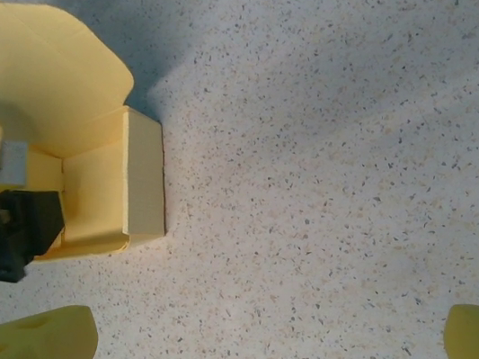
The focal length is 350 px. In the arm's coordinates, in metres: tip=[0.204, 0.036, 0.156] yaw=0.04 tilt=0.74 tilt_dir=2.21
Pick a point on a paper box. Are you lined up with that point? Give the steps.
Paper box: at (51, 84)
Going straight down, the gripper lands at: (375, 271)
Error right in the picture ≈ -0.220 m
Error up in the picture ≈ 0.141 m
Picture right, in the arm's axes = (cos(yaw), sin(yaw)) = (cos(0.04), sin(0.04)) = (0.999, 0.040)
Picture up, in the arm's axes = (-sin(yaw), cos(yaw)) = (-0.040, 0.999)
Move = error right * picture right + error up * picture up = -0.220 * (0.999, 0.040) + 0.141 * (-0.040, 0.999) = (-0.225, 0.132) m
New position = tip + move = (0.204, 0.036) + (-0.225, 0.132) = (-0.021, 0.168) m
Length of the move = sqrt((-0.225)^2 + 0.132^2) = 0.261 m
Lined up (within 0.02 m)? 0.261 >= 0.02, so no
